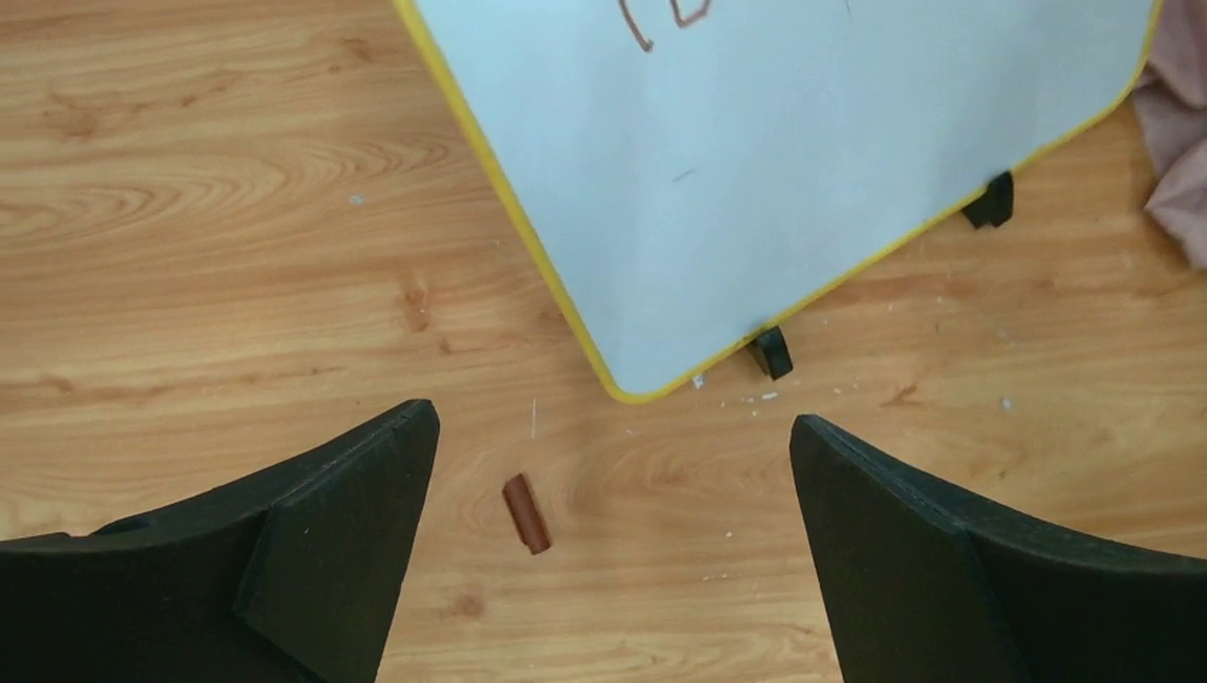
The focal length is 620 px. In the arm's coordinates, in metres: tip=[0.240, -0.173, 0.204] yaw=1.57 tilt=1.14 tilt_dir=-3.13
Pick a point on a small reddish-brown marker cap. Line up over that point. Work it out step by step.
Small reddish-brown marker cap: at (517, 491)
Going straight down, the gripper lands at: (624, 475)
Offset right in the image ≈ -0.057 m
Offset up in the image ≈ -0.010 m
Image right, in the arm's axes = (cos(yaw), sin(yaw)) = (cos(1.57), sin(1.57)) = (0.001, 1.000)
Image up, in the arm's axes = (-sin(yaw), cos(yaw)) = (-1.000, 0.001)
Move = offset right * image right + offset up * image up = -0.057 * (0.001, 1.000) + (-0.010) * (-1.000, 0.001) = (0.010, -0.057) m
New position = tip + move = (0.240, -0.173) + (0.010, -0.057) = (0.250, -0.230) m
Length of the move = sqrt(0.010^2 + (-0.057)^2) = 0.058 m
Lined up already (within 0.02 m)? 0.058 >= 0.02, so no
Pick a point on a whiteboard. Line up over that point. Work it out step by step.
Whiteboard: at (726, 143)
Going straight down, the gripper lands at: (624, 475)
Offset right in the image ≈ 0.042 m
Offset up in the image ≈ 0.127 m
Image right, in the arm's axes = (cos(yaw), sin(yaw)) = (cos(1.57), sin(1.57)) = (0.001, 1.000)
Image up, in the arm's axes = (-sin(yaw), cos(yaw)) = (-1.000, 0.001)
Move = offset right * image right + offset up * image up = 0.042 * (0.001, 1.000) + 0.127 * (-1.000, 0.001) = (-0.127, 0.042) m
New position = tip + move = (0.240, -0.173) + (-0.127, 0.042) = (0.113, -0.131) m
Length of the move = sqrt((-0.127)^2 + 0.042^2) = 0.134 m
Lined up already (within 0.02 m)? 0.134 >= 0.02, so no
